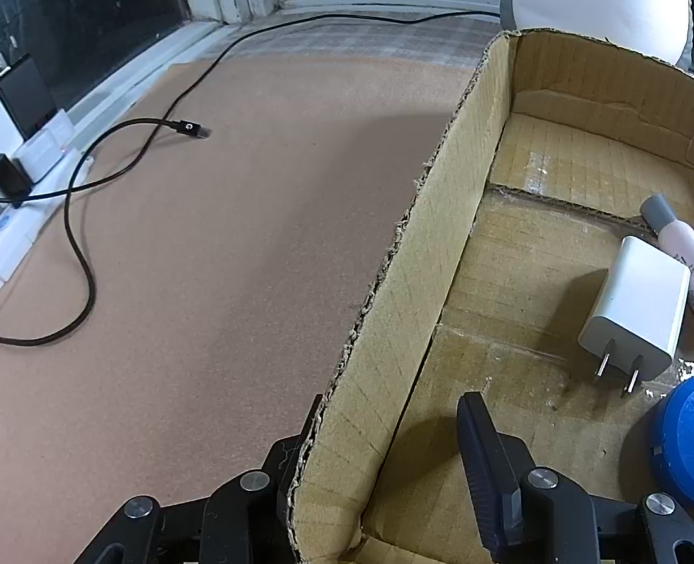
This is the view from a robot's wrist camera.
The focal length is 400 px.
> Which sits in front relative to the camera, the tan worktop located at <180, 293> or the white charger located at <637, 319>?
the white charger
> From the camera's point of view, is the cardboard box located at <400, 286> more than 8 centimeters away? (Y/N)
Y
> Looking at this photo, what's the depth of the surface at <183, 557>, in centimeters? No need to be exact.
6 centimeters
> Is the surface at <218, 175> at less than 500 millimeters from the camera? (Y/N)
Y
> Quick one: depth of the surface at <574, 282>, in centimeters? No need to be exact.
14 centimeters
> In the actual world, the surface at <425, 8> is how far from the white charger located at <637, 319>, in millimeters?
417 millimeters
